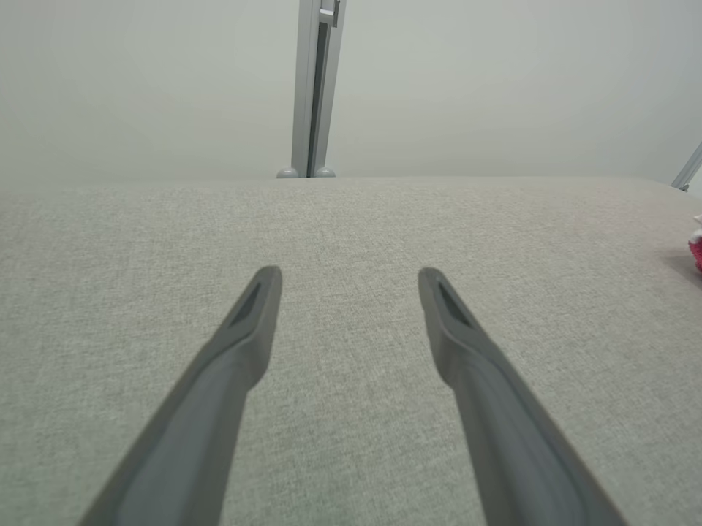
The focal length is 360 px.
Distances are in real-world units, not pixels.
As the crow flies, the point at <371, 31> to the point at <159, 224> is 17.9 inches.
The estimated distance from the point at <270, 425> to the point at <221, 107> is 20.2 inches.
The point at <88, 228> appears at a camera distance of 9.5 inches.
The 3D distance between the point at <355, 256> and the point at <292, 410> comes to 4.5 inches.
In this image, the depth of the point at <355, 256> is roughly 9.6 inches.
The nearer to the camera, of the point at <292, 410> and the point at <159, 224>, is the point at <292, 410>.
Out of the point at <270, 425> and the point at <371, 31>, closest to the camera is the point at <270, 425>.
